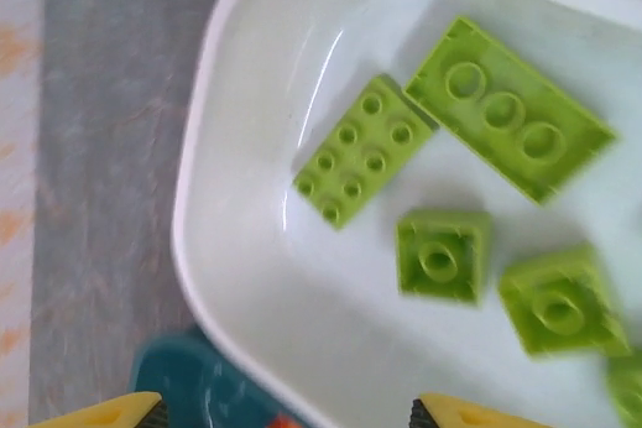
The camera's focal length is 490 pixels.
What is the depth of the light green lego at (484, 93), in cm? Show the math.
Physical span ≈ 6.2 cm
Edge pixels: (433, 52), (578, 169)
Apparent span = √((578 − 433)² + (169 − 52)²) = 186 px
Depth = focal length × physical span / apparent span = 490 × 6.2 / 186 = 16.3 cm
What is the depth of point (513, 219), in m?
0.183
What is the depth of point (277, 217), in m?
0.228
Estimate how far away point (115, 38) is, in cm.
27.0
